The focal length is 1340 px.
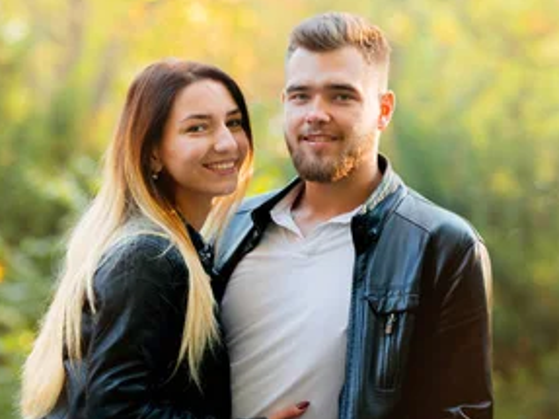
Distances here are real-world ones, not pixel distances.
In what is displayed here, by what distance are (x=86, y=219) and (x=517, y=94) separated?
28.5 ft

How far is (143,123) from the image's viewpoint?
290cm

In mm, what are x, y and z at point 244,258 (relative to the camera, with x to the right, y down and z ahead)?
(-75, 105, 2885)

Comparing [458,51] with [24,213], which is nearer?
[24,213]

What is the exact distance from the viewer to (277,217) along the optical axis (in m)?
2.91

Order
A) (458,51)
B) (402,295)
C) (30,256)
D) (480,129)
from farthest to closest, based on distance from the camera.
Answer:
(458,51) → (480,129) → (30,256) → (402,295)

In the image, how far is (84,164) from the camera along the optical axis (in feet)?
29.9

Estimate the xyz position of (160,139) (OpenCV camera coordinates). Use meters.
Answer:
(-0.26, -0.15, 2.91)

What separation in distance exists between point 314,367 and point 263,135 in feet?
19.4

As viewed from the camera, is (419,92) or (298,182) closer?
(298,182)

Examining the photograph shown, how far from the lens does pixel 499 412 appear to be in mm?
9794

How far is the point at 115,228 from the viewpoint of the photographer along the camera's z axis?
276 centimetres

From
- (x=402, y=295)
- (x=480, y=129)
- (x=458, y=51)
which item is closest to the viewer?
(x=402, y=295)

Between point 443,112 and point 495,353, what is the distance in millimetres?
1983

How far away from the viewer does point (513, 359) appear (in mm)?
10488

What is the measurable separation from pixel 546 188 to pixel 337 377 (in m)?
8.16

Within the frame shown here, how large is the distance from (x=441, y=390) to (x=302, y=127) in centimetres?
61

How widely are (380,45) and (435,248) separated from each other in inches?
19.3

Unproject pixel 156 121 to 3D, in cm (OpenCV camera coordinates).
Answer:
(-26, -19, 290)

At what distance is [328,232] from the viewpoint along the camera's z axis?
283 centimetres

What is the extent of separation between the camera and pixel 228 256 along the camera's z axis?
2.89 meters

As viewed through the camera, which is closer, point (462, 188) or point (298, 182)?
point (298, 182)

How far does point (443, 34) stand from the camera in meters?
19.4
